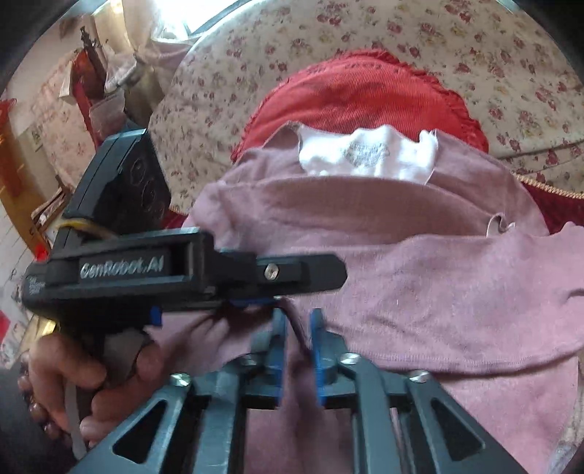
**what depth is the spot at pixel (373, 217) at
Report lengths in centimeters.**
17.4 cm

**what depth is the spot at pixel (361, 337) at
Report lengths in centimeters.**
12.6 cm

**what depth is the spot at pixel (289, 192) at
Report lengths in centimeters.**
20.0 cm

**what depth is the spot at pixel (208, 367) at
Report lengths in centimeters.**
14.0 cm

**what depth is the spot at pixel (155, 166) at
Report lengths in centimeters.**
10.8 cm

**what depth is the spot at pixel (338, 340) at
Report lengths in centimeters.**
8.9 cm

